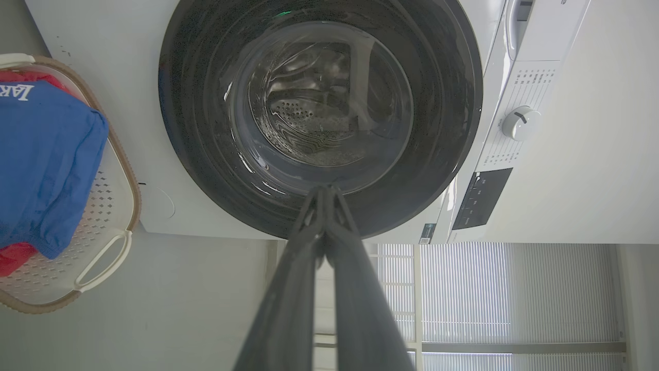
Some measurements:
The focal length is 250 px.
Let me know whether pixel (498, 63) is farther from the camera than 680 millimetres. no
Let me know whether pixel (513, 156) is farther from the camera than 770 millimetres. no
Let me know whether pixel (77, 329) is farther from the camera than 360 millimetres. yes
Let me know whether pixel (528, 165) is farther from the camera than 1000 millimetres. no
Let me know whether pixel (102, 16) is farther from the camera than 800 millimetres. no
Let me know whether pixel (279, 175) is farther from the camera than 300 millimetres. yes
